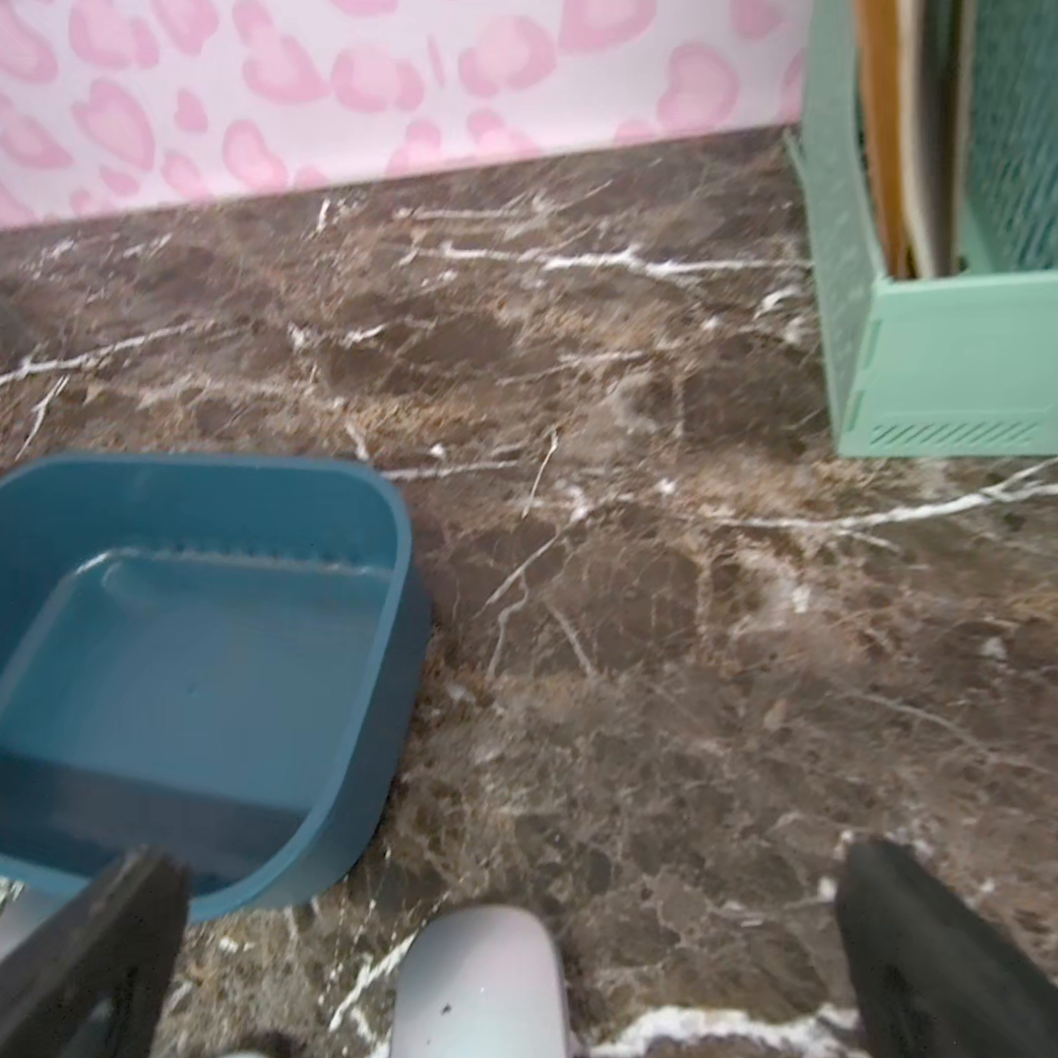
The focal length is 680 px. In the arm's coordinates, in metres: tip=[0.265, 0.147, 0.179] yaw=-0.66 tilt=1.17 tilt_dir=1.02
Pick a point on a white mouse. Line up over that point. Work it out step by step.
White mouse: at (478, 995)
Where the gripper would land: (627, 1009)
Error right in the image ≈ -0.044 m
Error up in the image ≈ 0.003 m
Image right, in the arm's axes = (cos(yaw), sin(yaw)) = (cos(-0.66), sin(-0.66)) = (0.790, -0.613)
Image up, in the arm's axes = (-sin(yaw), cos(yaw)) = (0.613, 0.790)
Move = error right * image right + error up * image up = -0.044 * (0.790, -0.613) + 0.003 * (0.613, 0.790) = (-0.033, 0.029) m
New position = tip + move = (0.265, 0.147) + (-0.033, 0.029) = (0.232, 0.176) m
Length of the move = sqrt((-0.033)^2 + 0.029^2) = 0.044 m
Lined up before moving (within 0.02 m)? 0.044 >= 0.02, so no
